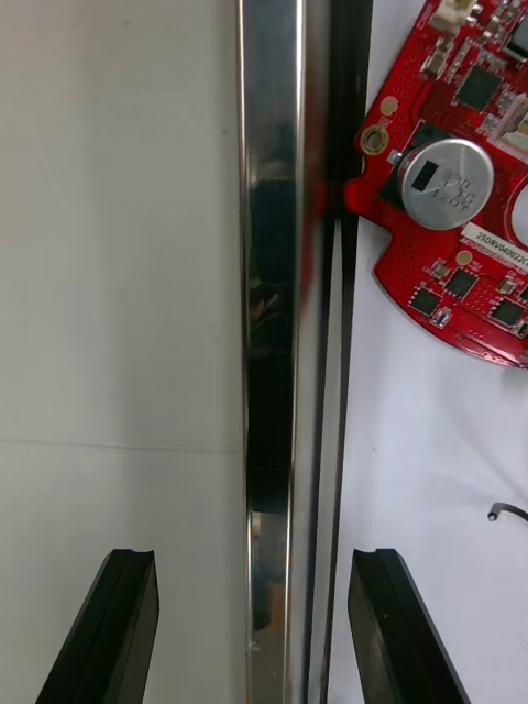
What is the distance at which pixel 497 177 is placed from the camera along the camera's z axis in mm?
90

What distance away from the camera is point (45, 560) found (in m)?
0.16

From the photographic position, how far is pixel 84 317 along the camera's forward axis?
4.91 inches

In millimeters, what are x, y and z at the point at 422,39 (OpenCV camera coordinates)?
(33, -60, 83)

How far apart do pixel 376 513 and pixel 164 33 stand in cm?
13.8

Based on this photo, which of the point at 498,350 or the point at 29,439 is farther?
the point at 29,439

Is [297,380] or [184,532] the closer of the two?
[297,380]

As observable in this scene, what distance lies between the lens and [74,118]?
108 millimetres

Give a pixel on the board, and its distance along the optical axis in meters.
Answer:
(462, 186), 0.078 meters

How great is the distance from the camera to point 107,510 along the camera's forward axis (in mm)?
147

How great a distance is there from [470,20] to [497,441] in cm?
9.7

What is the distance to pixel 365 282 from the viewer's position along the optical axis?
10.8 centimetres

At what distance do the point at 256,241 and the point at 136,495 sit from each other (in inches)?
3.95

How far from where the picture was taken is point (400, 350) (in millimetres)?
113

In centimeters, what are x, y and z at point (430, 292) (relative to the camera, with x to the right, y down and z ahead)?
(4.2, -1.4, 10.4)

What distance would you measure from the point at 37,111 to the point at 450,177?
9.9 centimetres

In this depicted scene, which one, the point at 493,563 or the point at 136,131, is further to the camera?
the point at 493,563

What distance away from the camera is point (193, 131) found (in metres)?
0.10
